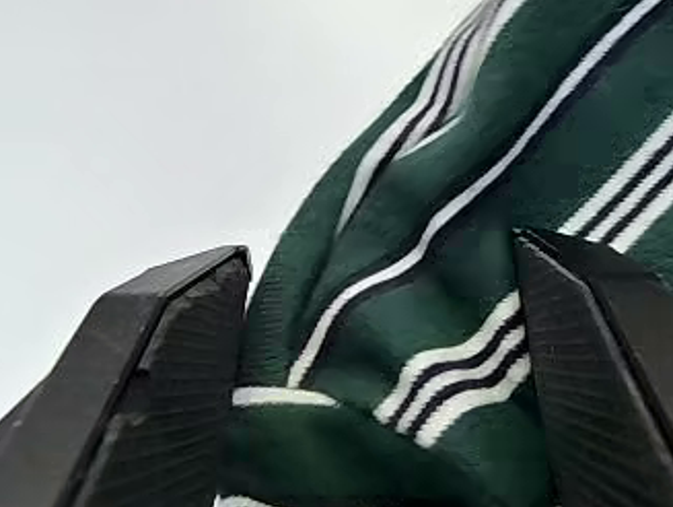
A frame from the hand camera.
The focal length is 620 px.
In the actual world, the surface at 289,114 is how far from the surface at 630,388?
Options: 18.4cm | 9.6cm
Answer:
9.6cm
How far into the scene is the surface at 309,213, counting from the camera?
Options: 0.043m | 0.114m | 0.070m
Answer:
0.114m
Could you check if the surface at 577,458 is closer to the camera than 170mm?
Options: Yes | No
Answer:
Yes
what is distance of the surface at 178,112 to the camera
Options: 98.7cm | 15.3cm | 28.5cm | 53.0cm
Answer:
15.3cm
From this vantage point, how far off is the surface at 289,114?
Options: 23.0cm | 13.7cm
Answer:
13.7cm
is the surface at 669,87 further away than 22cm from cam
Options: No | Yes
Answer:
No
